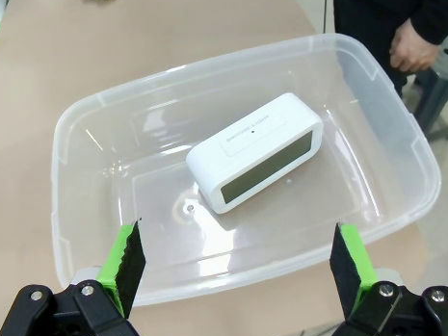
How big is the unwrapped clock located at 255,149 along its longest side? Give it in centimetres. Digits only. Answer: 13.2
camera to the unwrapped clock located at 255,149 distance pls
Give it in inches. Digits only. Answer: 12.6
